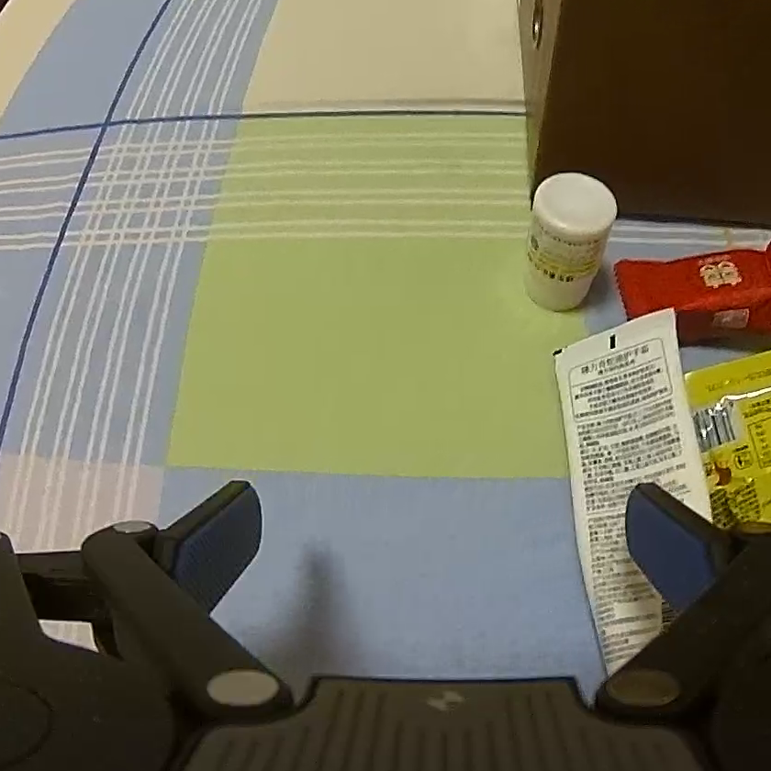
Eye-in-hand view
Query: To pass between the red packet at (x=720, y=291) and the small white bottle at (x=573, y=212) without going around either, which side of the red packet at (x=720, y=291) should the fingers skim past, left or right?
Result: left
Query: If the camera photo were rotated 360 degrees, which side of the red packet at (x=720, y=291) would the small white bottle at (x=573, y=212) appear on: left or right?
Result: left
